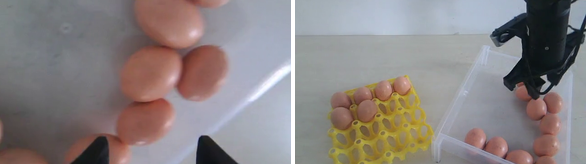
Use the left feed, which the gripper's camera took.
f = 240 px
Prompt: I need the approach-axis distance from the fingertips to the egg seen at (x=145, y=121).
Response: 7.9cm

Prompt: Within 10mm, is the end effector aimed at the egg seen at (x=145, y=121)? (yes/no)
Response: no

